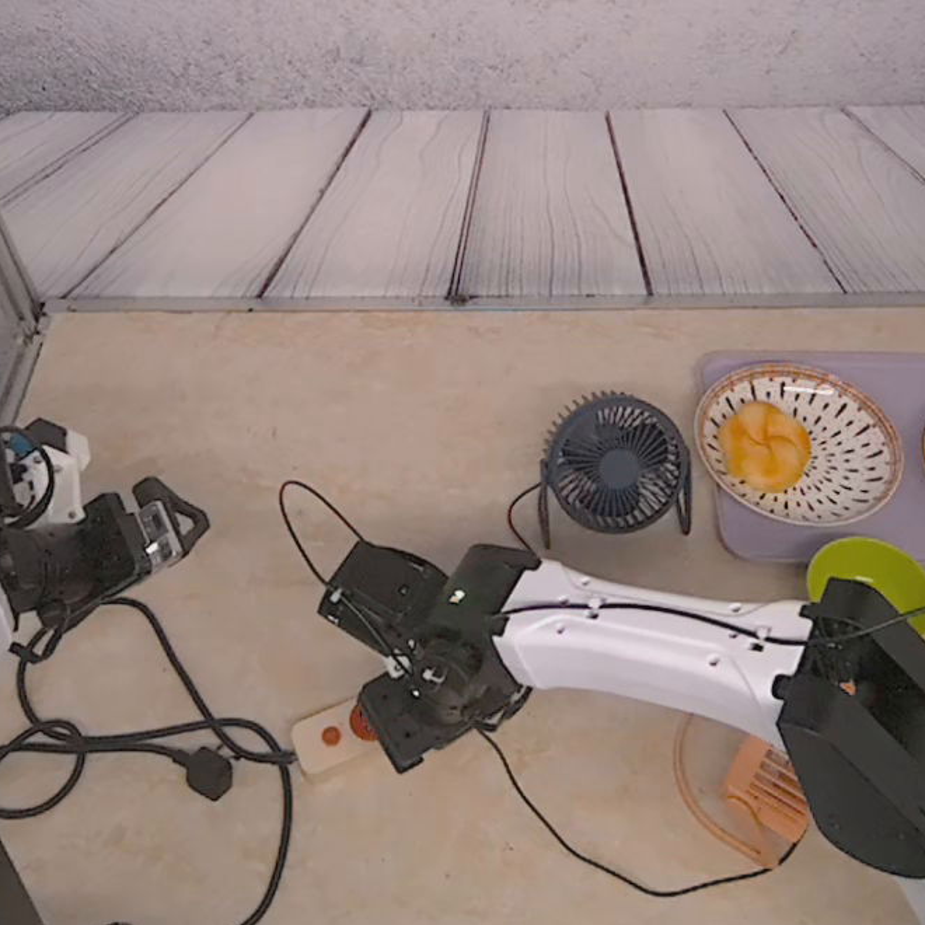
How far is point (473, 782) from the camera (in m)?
0.874
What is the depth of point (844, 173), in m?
1.138
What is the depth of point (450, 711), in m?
0.733
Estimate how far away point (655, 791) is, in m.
0.877
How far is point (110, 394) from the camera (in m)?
1.157
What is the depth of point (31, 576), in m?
0.660
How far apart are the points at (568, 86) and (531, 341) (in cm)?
29.4
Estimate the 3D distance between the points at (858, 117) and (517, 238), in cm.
37.8
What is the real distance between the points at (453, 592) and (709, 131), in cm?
64.3
